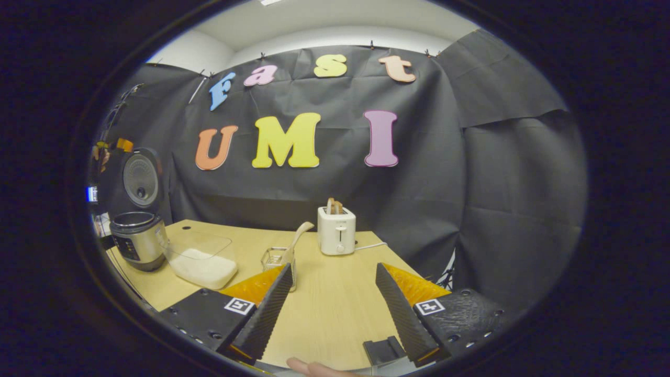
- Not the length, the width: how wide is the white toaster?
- Around 126 mm across.
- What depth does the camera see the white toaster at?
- Roughly 552 mm from the viewpoint.
